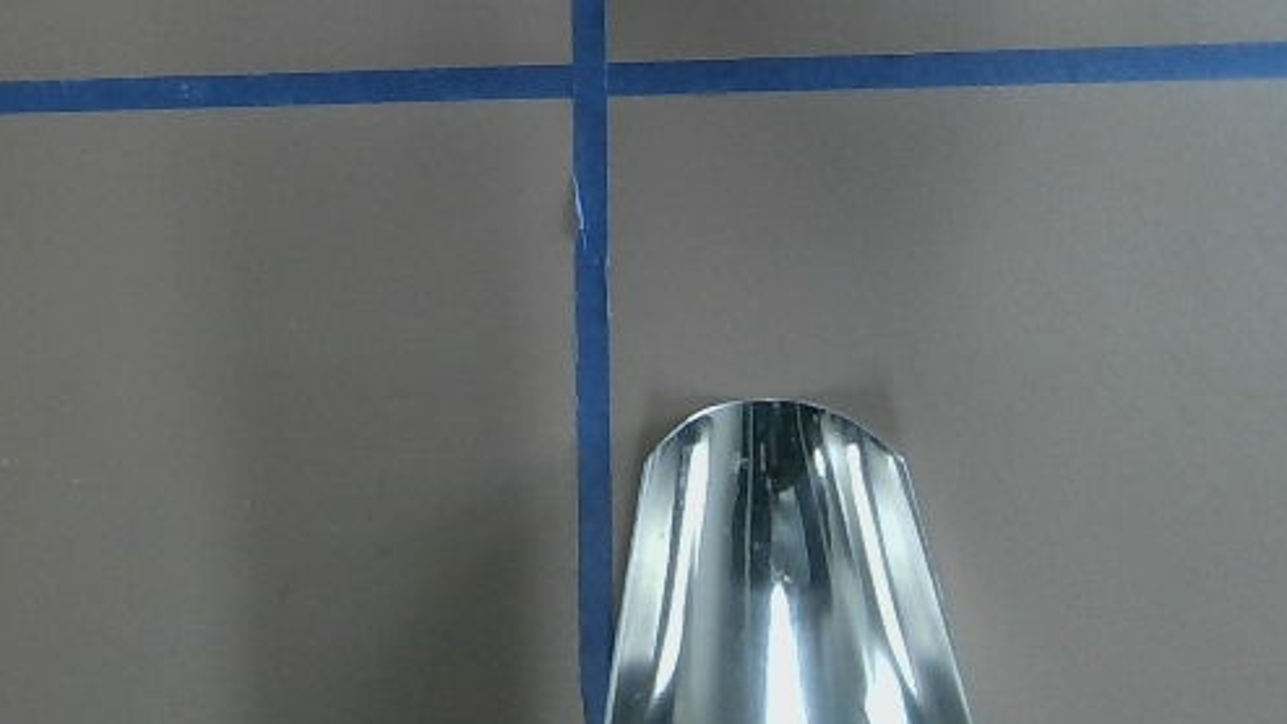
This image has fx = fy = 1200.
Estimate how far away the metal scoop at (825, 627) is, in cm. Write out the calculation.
Real size ~ 8.8 cm
Endpoints: (616, 627), (947, 627)
Size in the image = 947 - 616 = 331 px
Depth = focal length * real size / size in the image = 1200 * 8.8 / 331 = 31.9 cm
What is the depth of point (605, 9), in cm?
35.1
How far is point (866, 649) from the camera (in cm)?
31.9
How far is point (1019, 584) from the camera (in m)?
0.34
